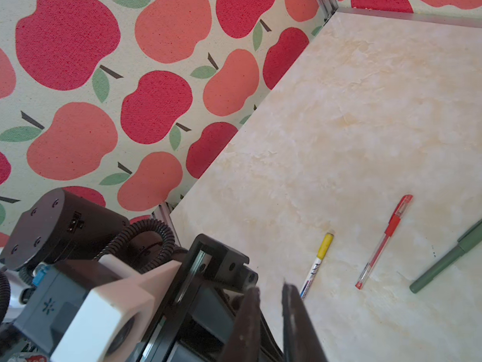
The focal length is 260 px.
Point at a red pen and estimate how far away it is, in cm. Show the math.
Location: (406, 198)
Opposite edges: (358, 288), (408, 194)
Apparent span = √((408 - 358)² + (288 - 194)²) = 106 px
Real span ≈ 15.0 cm
Distance from the camera = focal length × real span / apparent span = 260 × 15.0 / 106 = 36.8 cm
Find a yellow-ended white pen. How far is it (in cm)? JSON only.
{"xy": [329, 235], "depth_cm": 43.1}
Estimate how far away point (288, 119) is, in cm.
63.2
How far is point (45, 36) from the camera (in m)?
0.48
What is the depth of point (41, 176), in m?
0.57
